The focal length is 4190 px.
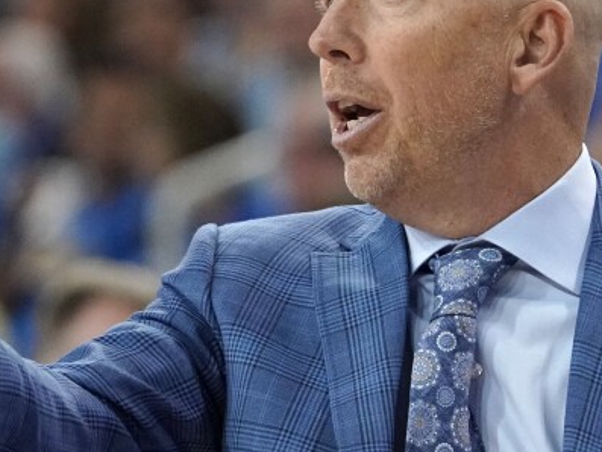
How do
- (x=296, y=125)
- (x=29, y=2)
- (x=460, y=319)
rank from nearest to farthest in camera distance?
(x=460, y=319) → (x=296, y=125) → (x=29, y=2)

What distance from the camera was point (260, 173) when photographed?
1216 cm

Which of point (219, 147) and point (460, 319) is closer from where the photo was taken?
point (460, 319)

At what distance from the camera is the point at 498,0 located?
15.1ft

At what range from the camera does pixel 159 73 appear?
1436 centimetres

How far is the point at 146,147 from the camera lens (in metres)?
13.1

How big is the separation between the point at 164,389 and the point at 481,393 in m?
0.35

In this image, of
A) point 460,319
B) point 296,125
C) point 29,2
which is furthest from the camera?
point 29,2

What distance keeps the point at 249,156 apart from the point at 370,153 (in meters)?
7.88

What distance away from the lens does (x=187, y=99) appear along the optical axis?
43.4 ft

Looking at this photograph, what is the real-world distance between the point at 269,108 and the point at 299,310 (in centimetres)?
912

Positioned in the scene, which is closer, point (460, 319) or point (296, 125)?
point (460, 319)

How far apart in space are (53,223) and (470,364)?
9.46 meters

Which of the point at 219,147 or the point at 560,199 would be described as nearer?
the point at 560,199

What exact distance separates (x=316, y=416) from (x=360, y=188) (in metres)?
0.27

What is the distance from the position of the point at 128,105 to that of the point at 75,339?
613cm

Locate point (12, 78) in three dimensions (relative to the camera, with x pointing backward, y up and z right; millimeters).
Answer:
(-15961, 563, -1097)

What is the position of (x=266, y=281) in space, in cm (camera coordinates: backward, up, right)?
(-475, -6, -4)

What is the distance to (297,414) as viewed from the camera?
4.55 meters

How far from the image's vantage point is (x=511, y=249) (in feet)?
15.3

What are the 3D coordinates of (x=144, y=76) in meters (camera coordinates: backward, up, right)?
(-14.62, 0.52, -0.54)

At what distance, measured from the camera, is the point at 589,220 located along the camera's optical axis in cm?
476

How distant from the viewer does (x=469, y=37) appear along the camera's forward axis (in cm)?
462
